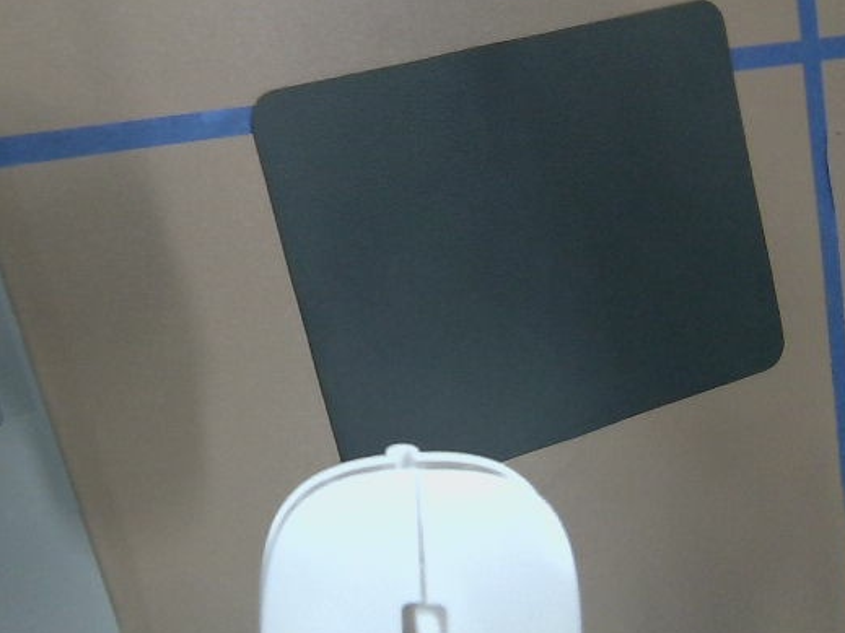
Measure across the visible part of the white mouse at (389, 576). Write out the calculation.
Real span ≈ 5.4 cm
Opposite edges: (262, 576), (575, 576)
Span in pixels = 575 - 262 = 313 px
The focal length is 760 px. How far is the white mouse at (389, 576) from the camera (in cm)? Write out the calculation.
Distance from the camera = focal length * real span / span in pixels = 760 * 5.4 / 313 = 13.1 cm
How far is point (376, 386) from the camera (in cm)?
29.8
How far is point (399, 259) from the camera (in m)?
0.296
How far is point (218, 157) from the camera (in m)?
0.277
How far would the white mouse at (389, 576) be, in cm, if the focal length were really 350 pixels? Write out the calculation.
Distance from the camera = focal length * real span / span in pixels = 350 * 5.4 / 313 = 6.0 cm
